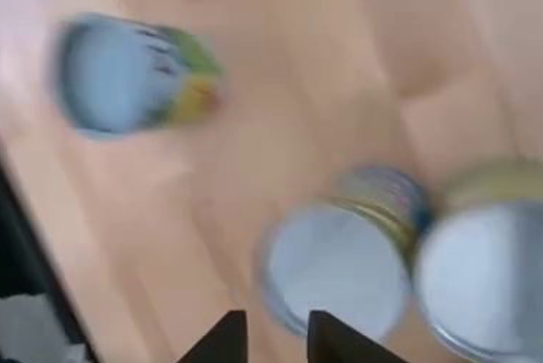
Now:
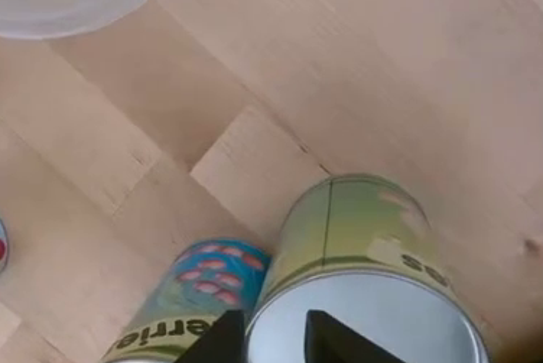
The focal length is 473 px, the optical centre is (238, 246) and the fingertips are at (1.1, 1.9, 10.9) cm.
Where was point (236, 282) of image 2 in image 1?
[398, 214]
